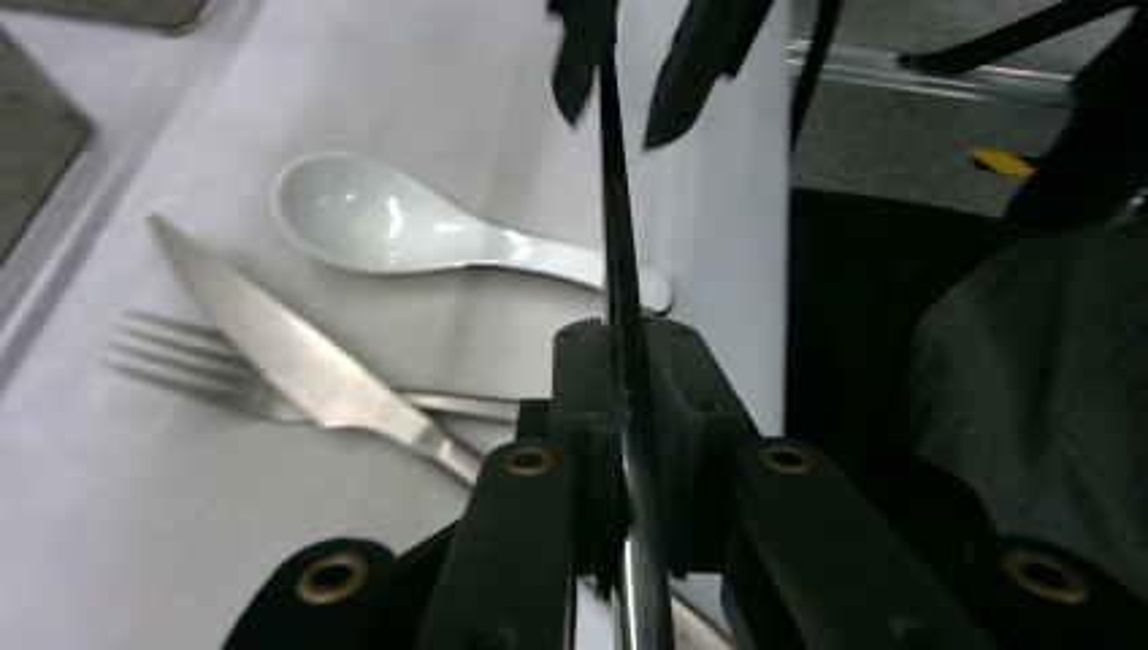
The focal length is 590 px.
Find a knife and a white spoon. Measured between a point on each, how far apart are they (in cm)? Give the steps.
Knife: pixel (304, 364), depth ≈ 17.9 cm
White spoon: pixel (361, 215), depth ≈ 19.7 cm
Difference across the image ≈ 5.0 cm
Depth difference = 19.7 − 17.9 = 1.8 cm
Straight-line distance = √(difference across the image² + depth difference²) = √(5.0² + 1.8²) = 5.3 cm
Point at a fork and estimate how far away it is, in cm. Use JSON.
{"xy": [177, 356], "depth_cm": 18.9}
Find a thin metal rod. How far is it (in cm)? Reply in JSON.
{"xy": [643, 583], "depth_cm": 7.3}
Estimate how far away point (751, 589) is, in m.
0.07
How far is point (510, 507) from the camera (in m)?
0.06
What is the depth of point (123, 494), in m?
0.17
